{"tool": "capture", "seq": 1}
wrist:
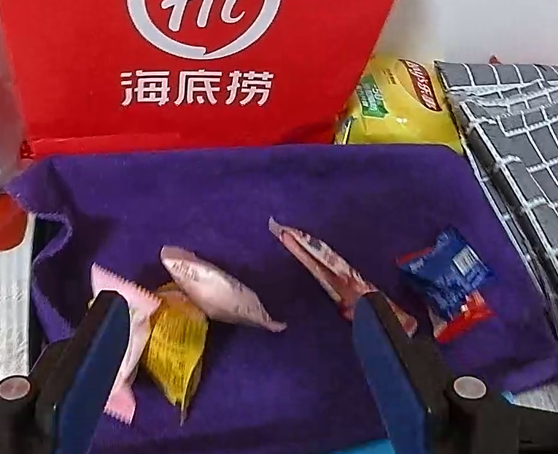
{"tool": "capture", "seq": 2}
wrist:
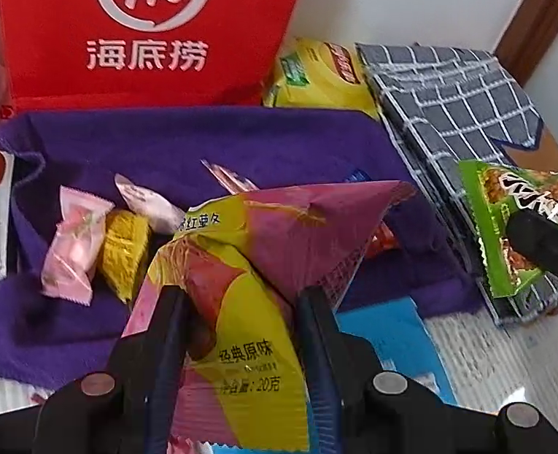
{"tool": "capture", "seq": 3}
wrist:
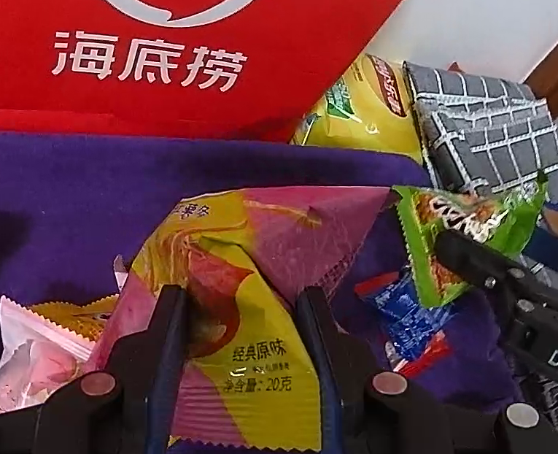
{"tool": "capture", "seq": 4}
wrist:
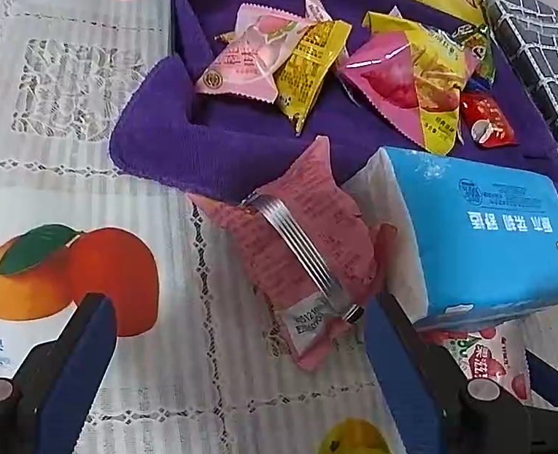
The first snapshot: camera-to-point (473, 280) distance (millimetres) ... 284
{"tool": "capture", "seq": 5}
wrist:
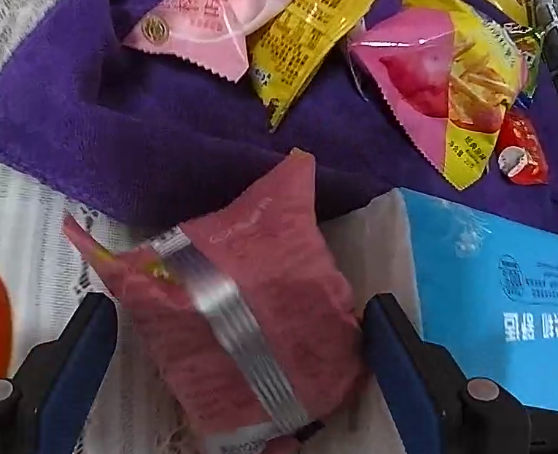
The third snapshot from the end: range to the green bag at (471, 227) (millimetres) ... 201
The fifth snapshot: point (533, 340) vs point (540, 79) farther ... point (540, 79)
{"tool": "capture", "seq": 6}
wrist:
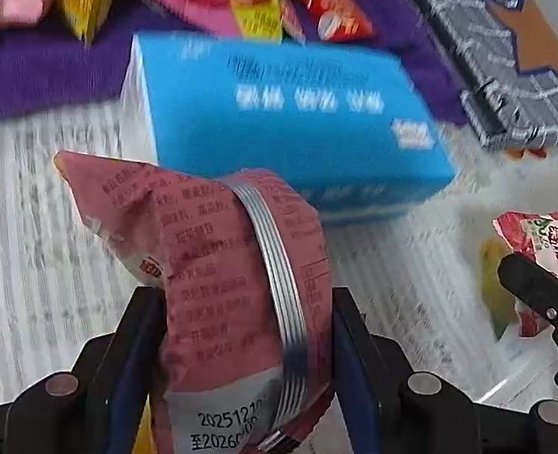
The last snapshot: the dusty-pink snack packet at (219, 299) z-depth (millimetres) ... 98
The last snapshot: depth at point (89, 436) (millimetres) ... 67
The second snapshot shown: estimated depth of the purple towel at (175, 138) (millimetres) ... 378
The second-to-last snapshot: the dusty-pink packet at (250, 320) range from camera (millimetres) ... 108
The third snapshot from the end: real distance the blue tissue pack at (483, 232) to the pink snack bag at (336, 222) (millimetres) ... 83
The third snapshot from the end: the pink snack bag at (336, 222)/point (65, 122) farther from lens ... point (65, 122)
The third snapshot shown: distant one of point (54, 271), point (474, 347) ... point (474, 347)
